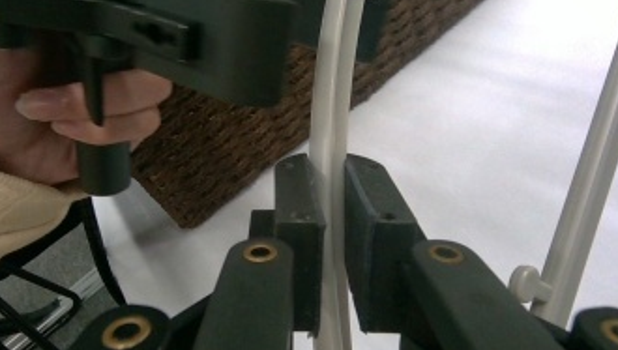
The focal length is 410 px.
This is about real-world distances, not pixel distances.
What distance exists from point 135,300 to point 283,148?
0.533ft

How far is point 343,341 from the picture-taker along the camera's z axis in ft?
0.285

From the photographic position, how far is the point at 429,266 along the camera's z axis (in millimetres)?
68

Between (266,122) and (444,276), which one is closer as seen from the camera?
(444,276)

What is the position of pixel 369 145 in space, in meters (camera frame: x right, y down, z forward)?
(0.047, -0.023, 0.320)

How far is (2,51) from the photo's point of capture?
0.516 feet

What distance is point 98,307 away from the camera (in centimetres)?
119.0

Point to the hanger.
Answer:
[326, 107]

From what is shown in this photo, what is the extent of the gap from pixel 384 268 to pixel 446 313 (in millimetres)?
18

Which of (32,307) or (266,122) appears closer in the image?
(266,122)

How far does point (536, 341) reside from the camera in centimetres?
5.3

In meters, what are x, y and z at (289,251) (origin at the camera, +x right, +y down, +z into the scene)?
(-0.003, 0.013, 0.069)

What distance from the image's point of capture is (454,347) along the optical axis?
0.055 m

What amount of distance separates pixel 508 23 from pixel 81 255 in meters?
1.436

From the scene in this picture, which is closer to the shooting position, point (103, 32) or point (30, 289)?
point (103, 32)

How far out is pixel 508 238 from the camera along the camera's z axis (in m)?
0.235

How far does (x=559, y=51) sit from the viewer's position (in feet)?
1.036

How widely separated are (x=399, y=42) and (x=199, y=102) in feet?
0.588
